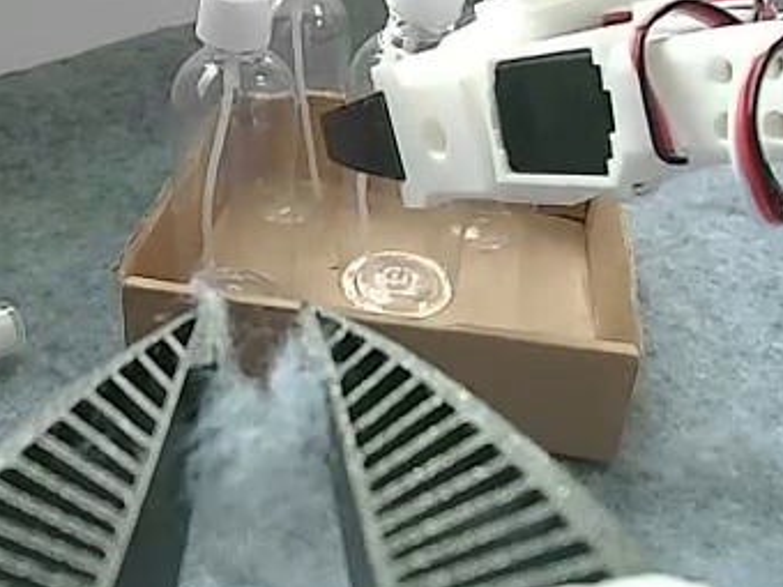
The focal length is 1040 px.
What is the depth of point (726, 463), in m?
0.31
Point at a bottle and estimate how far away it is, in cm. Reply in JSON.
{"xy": [233, 102], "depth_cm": 32.3}
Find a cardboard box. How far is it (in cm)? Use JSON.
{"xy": [540, 371], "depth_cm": 29.7}
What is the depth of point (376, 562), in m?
0.09
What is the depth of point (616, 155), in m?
0.20
